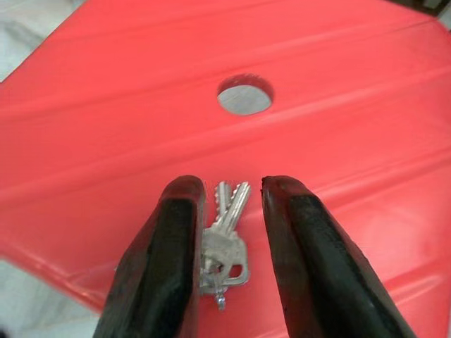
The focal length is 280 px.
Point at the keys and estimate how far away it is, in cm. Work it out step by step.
Location: (225, 236)
Edge pixels: (223, 308), (229, 185)
Size in the image = √((229 - 223)² + (308 - 185)²) = 123 px
Physical size ≈ 5.1 cm
Depth = focal length × physical size / size in the image = 280 × 5.1 / 123 = 11.6 cm
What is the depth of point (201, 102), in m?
0.159
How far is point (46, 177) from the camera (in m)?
0.131
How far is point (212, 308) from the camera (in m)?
0.109
